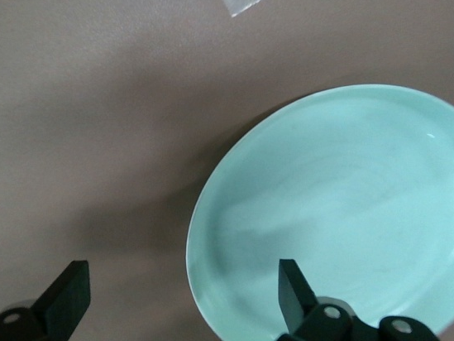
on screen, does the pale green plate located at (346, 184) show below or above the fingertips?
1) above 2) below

1

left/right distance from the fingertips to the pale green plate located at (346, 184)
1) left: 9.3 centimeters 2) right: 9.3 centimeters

2

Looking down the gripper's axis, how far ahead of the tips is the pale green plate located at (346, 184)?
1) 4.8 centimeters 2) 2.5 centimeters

2

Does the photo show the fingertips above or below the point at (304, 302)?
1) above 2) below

1

